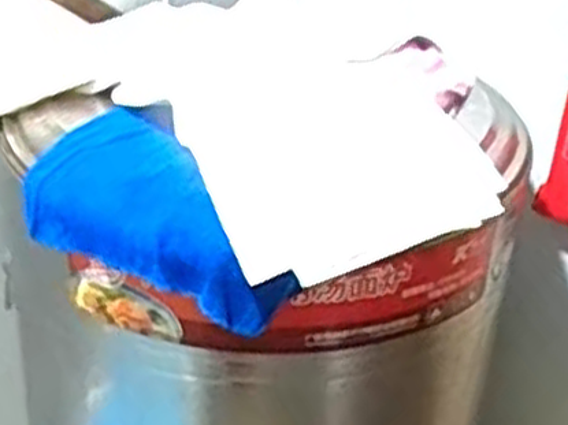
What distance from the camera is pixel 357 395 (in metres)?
1.05

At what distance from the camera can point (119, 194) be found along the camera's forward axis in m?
0.91

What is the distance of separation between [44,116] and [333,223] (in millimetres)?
326

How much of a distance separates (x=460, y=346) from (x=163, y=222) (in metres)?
0.37

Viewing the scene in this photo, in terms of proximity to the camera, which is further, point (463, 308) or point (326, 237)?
point (463, 308)

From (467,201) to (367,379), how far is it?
221 mm

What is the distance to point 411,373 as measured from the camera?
104.8 cm

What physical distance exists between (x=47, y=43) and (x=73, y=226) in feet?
1.28

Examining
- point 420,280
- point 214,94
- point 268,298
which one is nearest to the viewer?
point 268,298

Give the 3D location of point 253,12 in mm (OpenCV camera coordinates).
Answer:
(-38, -253, 1234)

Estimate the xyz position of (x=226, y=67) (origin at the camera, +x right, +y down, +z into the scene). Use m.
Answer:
(-0.065, -0.164, 1.102)

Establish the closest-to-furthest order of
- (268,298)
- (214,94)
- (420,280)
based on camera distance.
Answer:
(268,298) → (420,280) → (214,94)

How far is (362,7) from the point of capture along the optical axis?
1498 mm

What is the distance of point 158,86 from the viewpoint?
1026mm

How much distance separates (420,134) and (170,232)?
12.55 inches

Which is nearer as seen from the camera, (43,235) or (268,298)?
(268,298)

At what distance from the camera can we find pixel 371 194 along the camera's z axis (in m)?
0.97

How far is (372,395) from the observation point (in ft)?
3.45

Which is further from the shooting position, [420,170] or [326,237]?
[420,170]

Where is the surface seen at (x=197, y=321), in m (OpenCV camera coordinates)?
(-0.083, 0.106, 0.936)

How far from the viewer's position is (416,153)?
3.378 ft

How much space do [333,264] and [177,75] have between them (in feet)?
1.00

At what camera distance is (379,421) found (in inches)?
42.58
